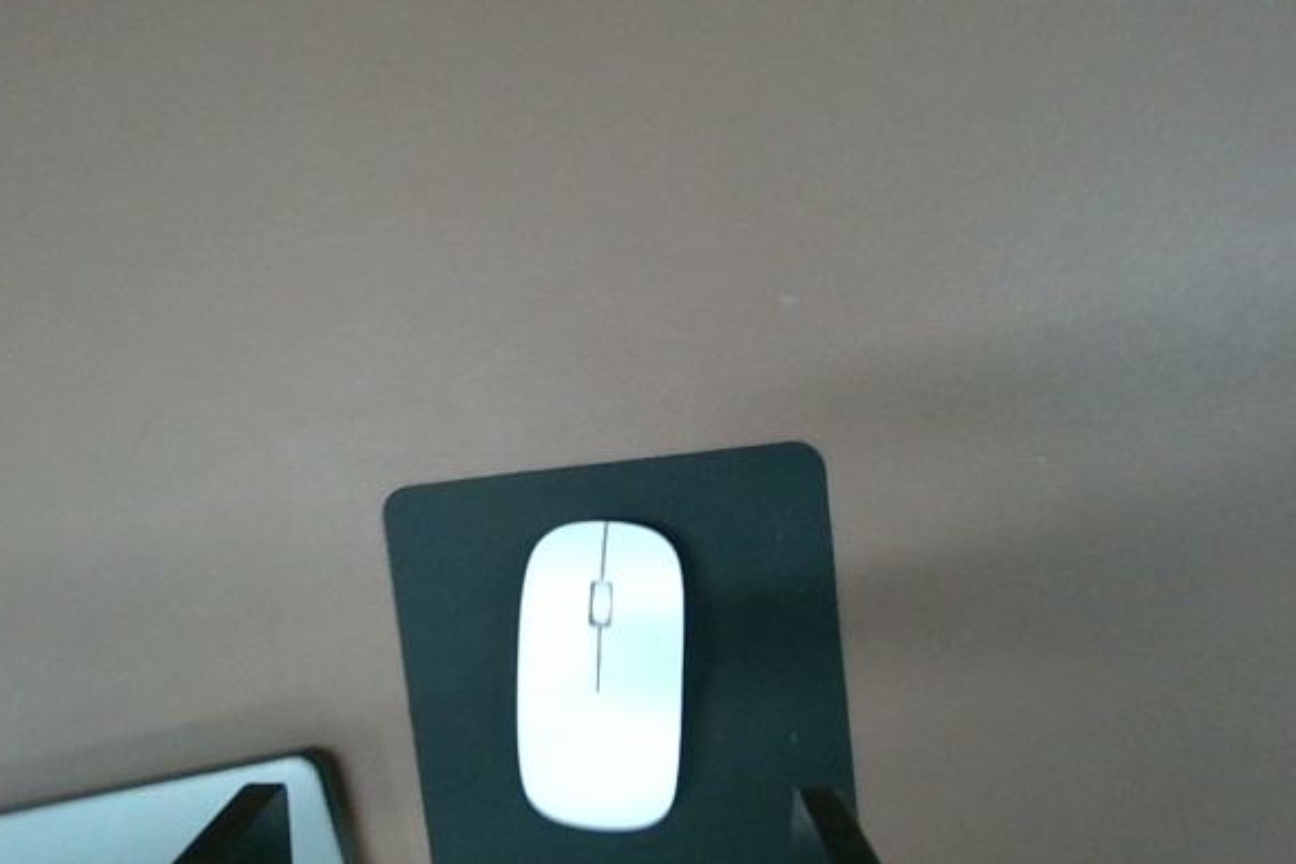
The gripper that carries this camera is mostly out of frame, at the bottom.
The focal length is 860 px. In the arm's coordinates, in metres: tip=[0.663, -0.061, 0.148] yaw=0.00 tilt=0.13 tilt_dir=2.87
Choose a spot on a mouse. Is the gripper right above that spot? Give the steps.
Mouse: pixel (600, 672)
Where the gripper would land: (614, 669)
Error right in the picture: about -0.005 m
Error up in the picture: about -0.001 m
Picture right, in the arm's axes = (cos(yaw), sin(yaw)) = (cos(0.00), sin(0.00)) = (1.000, 0.000)
Picture up, in the arm's axes = (-sin(yaw), cos(yaw)) = (0.000, 1.000)
Move = error right * picture right + error up * picture up = -0.005 * (1.000, 0.000) + (-0.001) * (0.000, 1.000) = (-0.005, -0.001) m
Target = tip + move = (0.663, -0.061) + (-0.005, -0.001) = (0.658, -0.062) m
Distance to move = sqrt((-0.005)^2 + (-0.001)^2) = 0.005 m
Lined up (within 0.02 m)? 0.005 < 0.02, so yes
